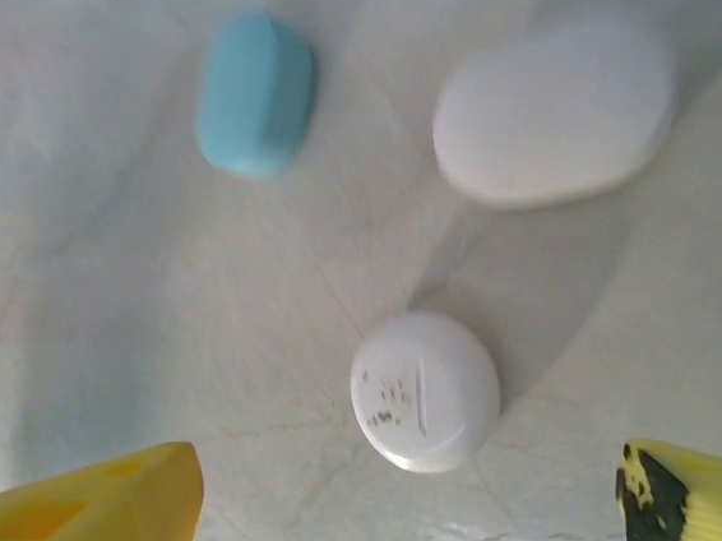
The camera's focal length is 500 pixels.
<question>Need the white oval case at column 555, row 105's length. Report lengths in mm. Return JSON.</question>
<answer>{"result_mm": 59}</answer>
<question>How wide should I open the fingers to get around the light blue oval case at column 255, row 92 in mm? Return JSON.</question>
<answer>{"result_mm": 43}</answer>
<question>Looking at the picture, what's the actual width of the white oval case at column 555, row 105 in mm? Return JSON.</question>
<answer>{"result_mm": 42}</answer>
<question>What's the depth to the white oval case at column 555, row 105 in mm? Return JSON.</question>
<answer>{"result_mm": 119}</answer>
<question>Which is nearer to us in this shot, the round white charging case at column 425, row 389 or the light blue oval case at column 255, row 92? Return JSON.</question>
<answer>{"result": "round white charging case"}</answer>
